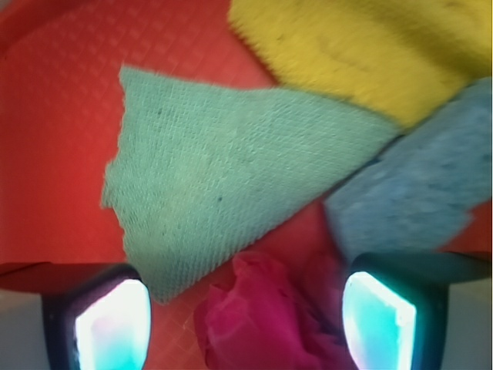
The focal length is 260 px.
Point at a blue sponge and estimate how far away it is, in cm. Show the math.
Pixel: (419, 190)
Endpoints: (397, 141), (463, 228)
Size in pixels = √((463 - 397)² + (228 - 141)²) = 109 px
Physical size ≈ 3.1 cm
Distance from the camera = focal length · physical size / size in pixels = 260 · 3.1 / 109 = 7.4 cm
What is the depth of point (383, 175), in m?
0.07
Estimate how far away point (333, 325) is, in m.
0.08
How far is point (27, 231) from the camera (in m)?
0.12
